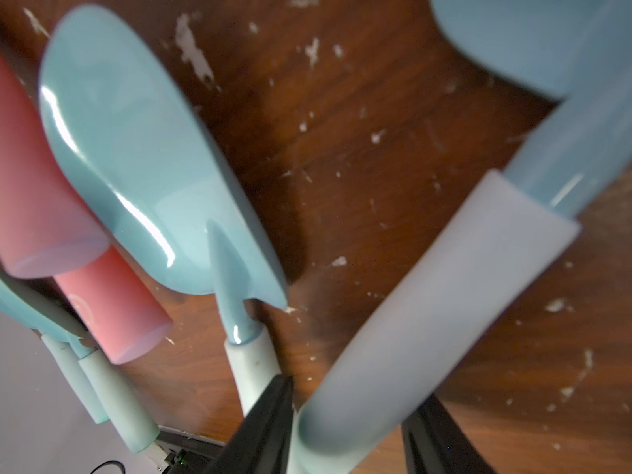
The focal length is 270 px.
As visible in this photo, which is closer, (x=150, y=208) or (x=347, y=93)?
(x=347, y=93)

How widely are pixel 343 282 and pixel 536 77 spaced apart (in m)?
0.067

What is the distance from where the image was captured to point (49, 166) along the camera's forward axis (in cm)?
9.8

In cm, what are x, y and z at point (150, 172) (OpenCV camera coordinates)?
(-4.8, -1.8, 8.1)

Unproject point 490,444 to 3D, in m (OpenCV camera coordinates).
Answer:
(0.062, 0.068, 0.090)

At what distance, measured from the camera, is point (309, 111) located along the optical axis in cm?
7.0

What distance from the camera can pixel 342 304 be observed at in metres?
0.094

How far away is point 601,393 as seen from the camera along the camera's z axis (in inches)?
2.49

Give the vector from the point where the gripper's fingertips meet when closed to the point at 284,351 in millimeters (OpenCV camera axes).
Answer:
(-21, -1, 30)

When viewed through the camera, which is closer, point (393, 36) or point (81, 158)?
point (393, 36)

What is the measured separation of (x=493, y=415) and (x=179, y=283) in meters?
0.120

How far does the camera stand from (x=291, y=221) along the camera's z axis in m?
0.089

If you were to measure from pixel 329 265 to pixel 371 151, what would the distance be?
38 millimetres

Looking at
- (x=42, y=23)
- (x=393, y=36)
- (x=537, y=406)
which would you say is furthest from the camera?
(x=42, y=23)

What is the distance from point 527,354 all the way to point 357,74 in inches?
3.17

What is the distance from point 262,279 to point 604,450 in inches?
4.34

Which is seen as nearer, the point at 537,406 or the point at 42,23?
the point at 537,406

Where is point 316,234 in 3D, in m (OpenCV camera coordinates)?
(0.001, -0.001, 0.086)

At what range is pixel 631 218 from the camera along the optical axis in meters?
0.047

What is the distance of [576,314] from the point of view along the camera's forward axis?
0.192 ft

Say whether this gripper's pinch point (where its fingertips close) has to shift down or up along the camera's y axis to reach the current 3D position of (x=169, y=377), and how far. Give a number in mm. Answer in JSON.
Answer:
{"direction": "down", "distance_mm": 57}

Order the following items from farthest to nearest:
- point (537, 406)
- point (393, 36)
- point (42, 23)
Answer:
point (42, 23) → point (537, 406) → point (393, 36)

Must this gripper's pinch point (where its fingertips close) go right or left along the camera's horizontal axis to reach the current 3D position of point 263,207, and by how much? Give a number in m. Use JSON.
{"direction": "left", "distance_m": 0.024}

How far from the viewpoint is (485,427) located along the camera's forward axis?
0.087 metres

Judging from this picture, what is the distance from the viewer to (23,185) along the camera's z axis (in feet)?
0.306

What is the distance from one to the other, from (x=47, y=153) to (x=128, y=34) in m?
0.063

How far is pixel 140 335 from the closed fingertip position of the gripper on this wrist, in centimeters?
8.9
